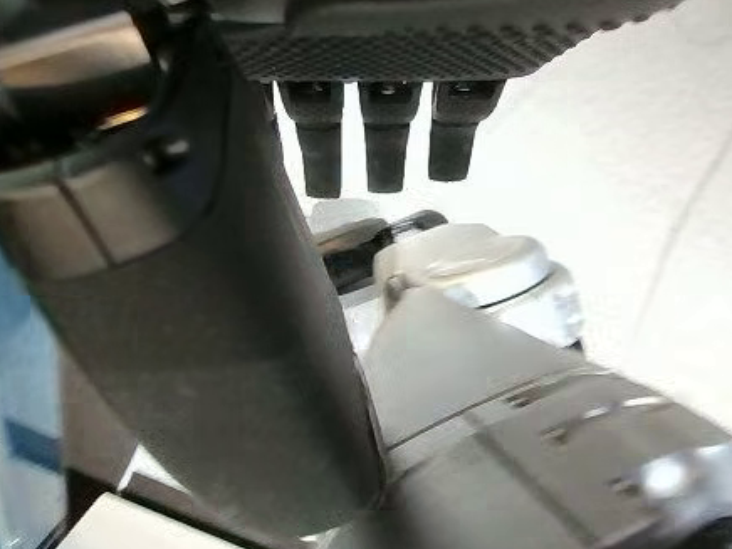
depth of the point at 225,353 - 6.2 centimetres
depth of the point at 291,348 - 6.7 centimetres
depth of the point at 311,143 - 15.3 centimetres
